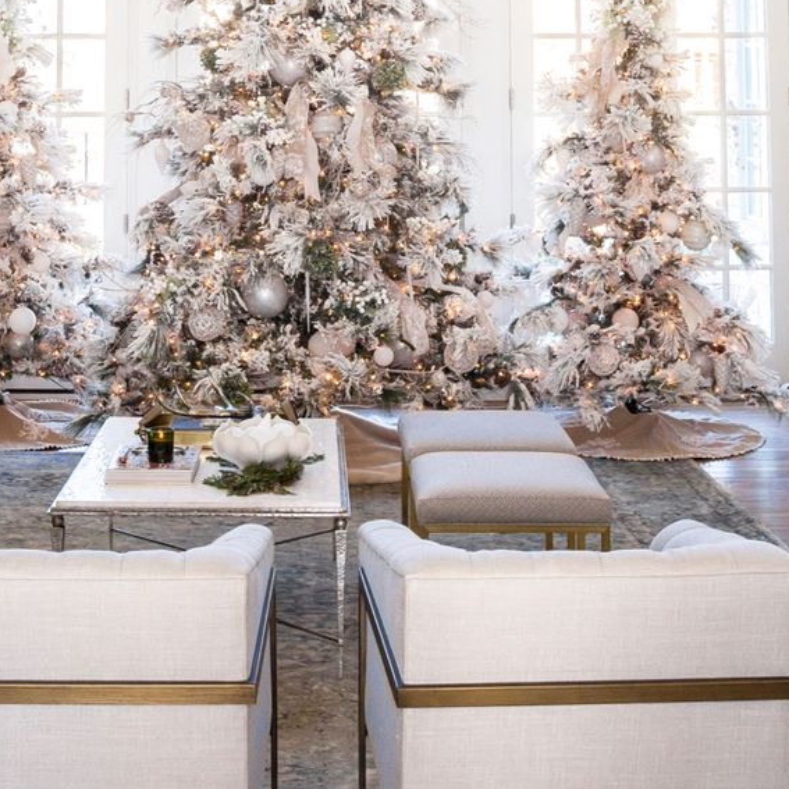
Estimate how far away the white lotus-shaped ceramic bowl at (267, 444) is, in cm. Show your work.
Endpoints: (212, 445), (311, 436)
Actual size ≈ 26.9 cm
Apparent size = √((311 - 212)² + (445 - 436)²) = 99 px
Focal length ≈ 1190 px
Depth = focal length × actual size / apparent size = 1190 × 26.9 / 99 = 323.3 cm
